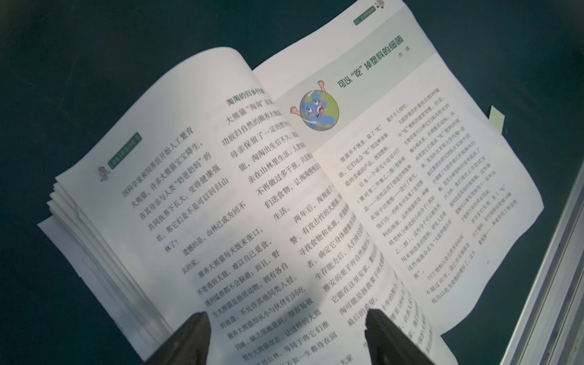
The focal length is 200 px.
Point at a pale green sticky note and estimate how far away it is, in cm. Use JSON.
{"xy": [495, 116], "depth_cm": 20.1}
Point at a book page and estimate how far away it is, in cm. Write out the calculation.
Position in the image: (432, 180)
Endpoints: (323, 27), (495, 269)
Apparent size = √((495 - 323)² + (269 - 27)²) = 297 px
True size ≈ 25.8 cm
Distance = focal length × true size / apparent size = 200 × 25.8 / 297 = 17.4 cm
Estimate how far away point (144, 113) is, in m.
0.13
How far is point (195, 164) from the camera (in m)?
0.12
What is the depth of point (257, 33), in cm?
16.9
